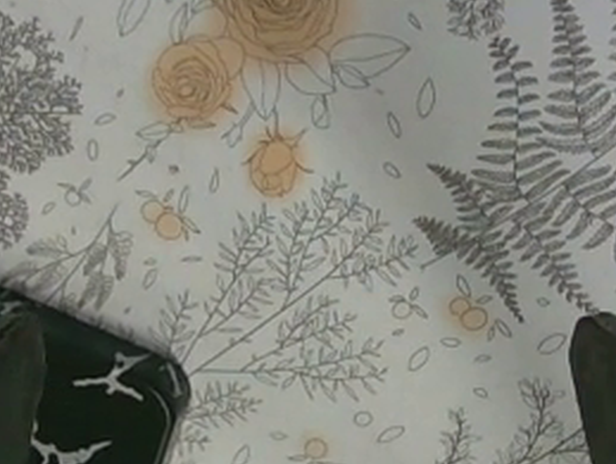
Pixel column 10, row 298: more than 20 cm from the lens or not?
Yes
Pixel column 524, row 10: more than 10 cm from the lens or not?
Yes
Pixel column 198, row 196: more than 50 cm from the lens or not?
No
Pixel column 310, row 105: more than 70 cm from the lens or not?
No
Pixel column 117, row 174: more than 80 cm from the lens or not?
No
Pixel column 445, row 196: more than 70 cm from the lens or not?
No
